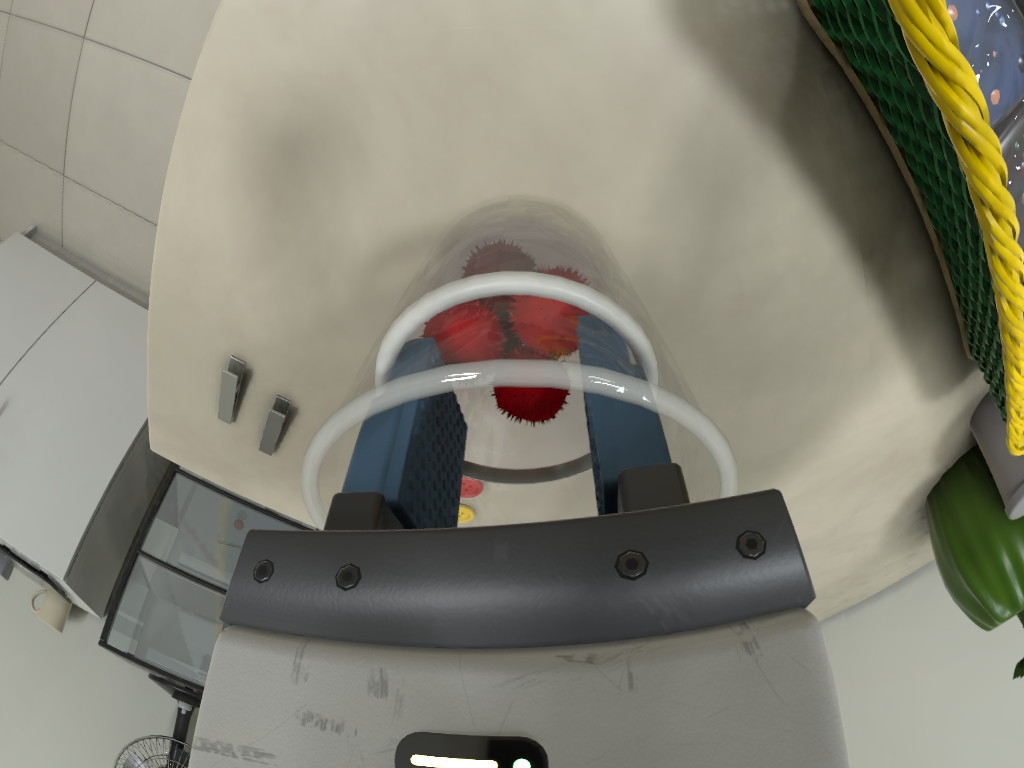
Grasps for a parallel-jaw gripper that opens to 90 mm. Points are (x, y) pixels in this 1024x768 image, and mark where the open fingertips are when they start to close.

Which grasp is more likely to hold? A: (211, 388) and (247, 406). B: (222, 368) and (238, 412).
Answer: A

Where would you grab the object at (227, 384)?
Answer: [[206, 379], [255, 405]]

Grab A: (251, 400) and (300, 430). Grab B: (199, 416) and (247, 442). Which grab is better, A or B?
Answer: A

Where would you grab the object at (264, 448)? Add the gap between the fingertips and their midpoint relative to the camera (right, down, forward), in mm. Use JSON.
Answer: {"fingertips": [[249, 416], [297, 439]], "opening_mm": 31, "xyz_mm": [-134, 25, 232]}

